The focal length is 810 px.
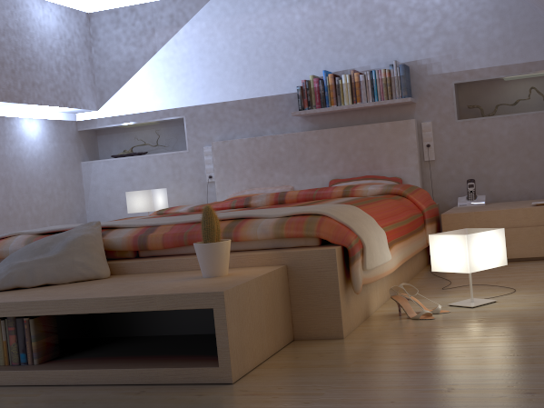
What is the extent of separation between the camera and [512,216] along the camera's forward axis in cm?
493

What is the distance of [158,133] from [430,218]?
2.98 meters

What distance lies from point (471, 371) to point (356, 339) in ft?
2.32

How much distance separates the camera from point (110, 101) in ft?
22.6

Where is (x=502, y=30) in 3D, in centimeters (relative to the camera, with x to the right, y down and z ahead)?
(166, -125, 577)

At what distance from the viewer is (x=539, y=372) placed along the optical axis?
94.3 inches

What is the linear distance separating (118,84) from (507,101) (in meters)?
3.19

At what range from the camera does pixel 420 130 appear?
6013 mm

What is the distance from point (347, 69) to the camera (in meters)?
6.18

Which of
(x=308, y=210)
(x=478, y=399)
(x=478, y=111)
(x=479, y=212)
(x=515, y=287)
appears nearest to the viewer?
(x=478, y=399)

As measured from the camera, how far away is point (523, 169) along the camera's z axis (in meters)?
5.79

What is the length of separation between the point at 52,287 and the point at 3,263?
36 centimetres

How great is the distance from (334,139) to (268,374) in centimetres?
363

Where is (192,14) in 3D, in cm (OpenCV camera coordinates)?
(-64, -154, 658)

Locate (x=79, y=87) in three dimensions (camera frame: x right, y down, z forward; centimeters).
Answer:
(-159, -96, 668)

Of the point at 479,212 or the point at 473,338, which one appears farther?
the point at 479,212

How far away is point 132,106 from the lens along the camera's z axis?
682 centimetres

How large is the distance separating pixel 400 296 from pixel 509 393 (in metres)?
1.33

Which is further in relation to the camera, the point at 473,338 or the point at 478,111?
the point at 478,111

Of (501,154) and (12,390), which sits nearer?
(12,390)

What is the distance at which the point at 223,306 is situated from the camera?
2.62 meters

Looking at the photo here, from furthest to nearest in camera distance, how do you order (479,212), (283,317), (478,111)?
(478,111) → (479,212) → (283,317)

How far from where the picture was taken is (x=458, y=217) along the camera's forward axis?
16.5 ft
